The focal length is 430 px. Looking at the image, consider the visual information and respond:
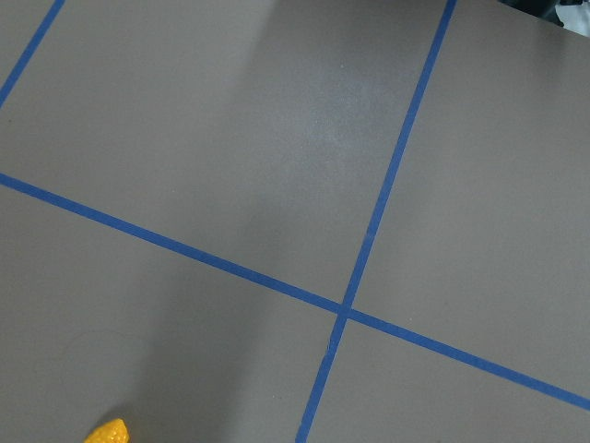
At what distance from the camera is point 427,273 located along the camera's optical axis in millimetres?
429

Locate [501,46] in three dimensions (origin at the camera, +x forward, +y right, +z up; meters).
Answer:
(0.488, 0.238, 0.199)

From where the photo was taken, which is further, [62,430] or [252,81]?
[252,81]

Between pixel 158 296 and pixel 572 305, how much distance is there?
415 millimetres

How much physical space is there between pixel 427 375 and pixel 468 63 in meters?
0.341

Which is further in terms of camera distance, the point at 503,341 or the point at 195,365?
the point at 503,341

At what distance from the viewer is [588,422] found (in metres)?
0.412

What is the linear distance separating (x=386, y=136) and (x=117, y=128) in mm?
280

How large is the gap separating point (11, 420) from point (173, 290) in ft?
0.582

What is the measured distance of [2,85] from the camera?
433mm

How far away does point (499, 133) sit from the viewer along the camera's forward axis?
46.6 cm

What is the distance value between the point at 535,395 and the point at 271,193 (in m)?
0.326

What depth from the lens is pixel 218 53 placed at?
459 millimetres

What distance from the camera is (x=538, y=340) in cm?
42.4

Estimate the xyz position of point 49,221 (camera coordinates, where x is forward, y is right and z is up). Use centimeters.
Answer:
(41.0, -23.8, -0.1)

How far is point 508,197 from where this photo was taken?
451 millimetres

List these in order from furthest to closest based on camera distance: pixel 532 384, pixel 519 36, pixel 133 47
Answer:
pixel 519 36 > pixel 133 47 > pixel 532 384

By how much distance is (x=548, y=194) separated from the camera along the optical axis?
456 mm

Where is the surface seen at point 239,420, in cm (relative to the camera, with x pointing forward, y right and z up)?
(38.8, -5.1, -18.3)

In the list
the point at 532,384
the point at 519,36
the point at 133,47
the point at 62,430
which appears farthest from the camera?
the point at 519,36

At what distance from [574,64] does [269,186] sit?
0.384m

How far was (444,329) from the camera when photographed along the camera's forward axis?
0.419m
